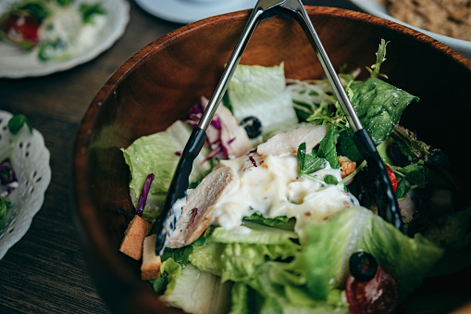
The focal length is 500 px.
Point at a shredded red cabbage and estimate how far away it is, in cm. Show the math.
Location: (144, 194)
Edge pixels: (138, 215), (151, 173)
Span in pixels = √((151 − 138)² + (215 − 173)²) = 44 px
True span ≈ 2.2 cm
Depth = focal length × true span ÷ span in pixels = 500 × 2.2 ÷ 44 = 25.0 cm
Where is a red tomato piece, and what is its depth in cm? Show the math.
Location: (22, 29)
Edge pixels: (6, 19), (38, 37)
Span in pixels = √((38 − 6)² + (37 − 19)²) = 37 px
True span ≈ 2.8 cm
Depth = focal length × true span ÷ span in pixels = 500 × 2.8 ÷ 37 = 37.8 cm
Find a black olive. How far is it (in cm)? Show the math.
Location: (363, 266)
Edge pixels: (354, 253), (371, 279)
Span in pixels = √((371 − 354)² + (279 − 253)²) = 31 px
True span ≈ 1.2 cm
Depth = focal length × true span ÷ span in pixels = 500 × 1.2 ÷ 31 = 19.4 cm
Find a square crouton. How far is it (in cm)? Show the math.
Location: (150, 259)
Edge pixels: (149, 279), (152, 234)
Span in pixels = √((152 − 149)² + (279 − 234)²) = 45 px
True span ≈ 2.0 cm
Depth = focal length × true span ÷ span in pixels = 500 × 2.0 ÷ 45 = 22.2 cm
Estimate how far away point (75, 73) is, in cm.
37.0
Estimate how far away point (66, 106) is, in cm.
34.8
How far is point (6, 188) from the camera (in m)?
0.288
